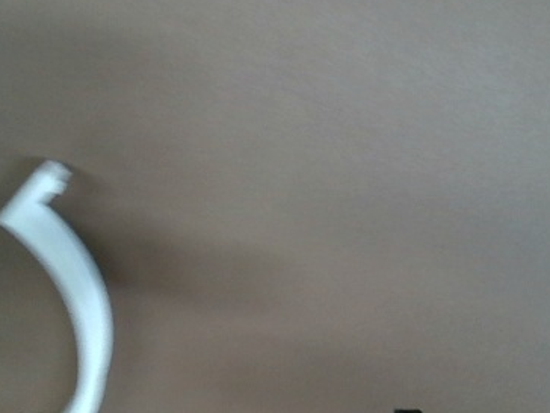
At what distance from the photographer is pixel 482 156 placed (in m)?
0.269

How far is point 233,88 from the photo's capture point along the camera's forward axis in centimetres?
24.0

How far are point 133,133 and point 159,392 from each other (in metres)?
0.121

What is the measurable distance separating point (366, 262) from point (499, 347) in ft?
0.289

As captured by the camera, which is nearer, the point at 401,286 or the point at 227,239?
the point at 227,239

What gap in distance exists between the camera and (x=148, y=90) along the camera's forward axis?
0.235 metres

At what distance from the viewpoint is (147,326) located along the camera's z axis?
0.262 m

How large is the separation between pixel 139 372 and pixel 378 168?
0.143 meters

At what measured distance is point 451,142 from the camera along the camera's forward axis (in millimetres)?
264

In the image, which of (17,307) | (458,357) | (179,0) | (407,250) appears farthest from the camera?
(458,357)

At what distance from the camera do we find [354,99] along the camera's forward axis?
9.87 inches

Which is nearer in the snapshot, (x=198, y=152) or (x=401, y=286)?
(x=198, y=152)

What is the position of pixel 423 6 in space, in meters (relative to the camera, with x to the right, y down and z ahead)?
(0.062, -0.083, 0.245)

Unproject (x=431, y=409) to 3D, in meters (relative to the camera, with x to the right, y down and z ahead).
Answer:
(0.080, 0.103, 0.301)

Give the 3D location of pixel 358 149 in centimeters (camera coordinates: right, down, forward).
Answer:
(3.6, -2.5, 25.7)

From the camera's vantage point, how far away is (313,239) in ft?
0.869

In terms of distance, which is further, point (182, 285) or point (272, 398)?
point (272, 398)

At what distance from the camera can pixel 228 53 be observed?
236 mm

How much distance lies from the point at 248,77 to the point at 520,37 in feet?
0.396

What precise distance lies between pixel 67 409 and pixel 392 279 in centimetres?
16.0

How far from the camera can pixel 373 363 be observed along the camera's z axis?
0.944ft

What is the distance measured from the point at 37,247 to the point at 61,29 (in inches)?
3.33

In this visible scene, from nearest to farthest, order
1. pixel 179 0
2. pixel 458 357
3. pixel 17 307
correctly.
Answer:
pixel 179 0, pixel 17 307, pixel 458 357
